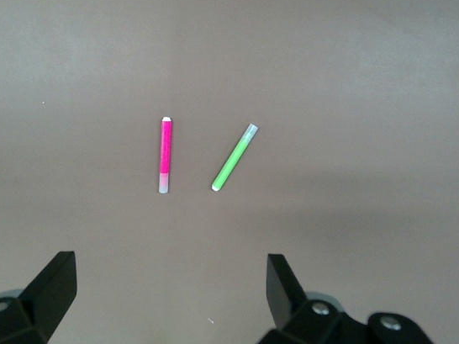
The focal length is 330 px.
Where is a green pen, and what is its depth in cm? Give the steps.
Pixel: (234, 158)
Opposite edges: (214, 190), (254, 125)
Span in pixels = sqrt((254 - 214)^2 + (190 - 125)^2) = 76 px
Physical span ≈ 13.3 cm
Depth = focal length * physical span / span in pixels = 330 * 13.3 / 76 = 57.8 cm
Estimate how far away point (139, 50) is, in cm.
55.0
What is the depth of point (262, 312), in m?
0.610
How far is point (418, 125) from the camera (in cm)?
55.6
